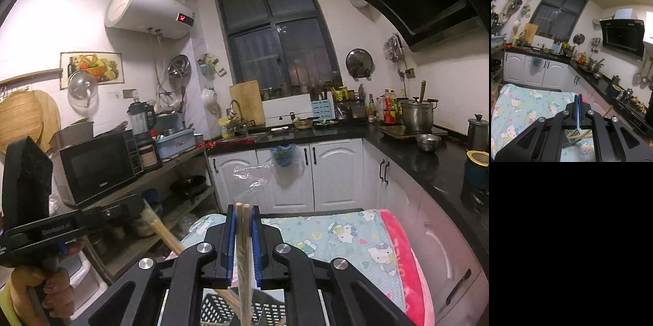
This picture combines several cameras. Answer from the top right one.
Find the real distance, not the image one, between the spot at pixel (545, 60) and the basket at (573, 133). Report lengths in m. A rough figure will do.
1.22

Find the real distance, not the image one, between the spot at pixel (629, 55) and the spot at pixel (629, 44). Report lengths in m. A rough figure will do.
0.20

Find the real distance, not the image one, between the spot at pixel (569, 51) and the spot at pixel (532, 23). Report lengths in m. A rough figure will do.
1.23

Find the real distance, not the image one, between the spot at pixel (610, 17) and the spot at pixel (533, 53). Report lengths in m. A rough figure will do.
1.73

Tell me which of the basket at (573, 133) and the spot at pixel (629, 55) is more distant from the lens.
spot at pixel (629, 55)

